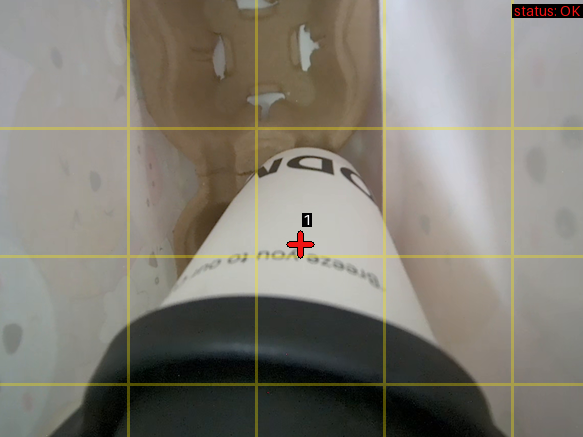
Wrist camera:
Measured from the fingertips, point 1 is 4.2 cm away.
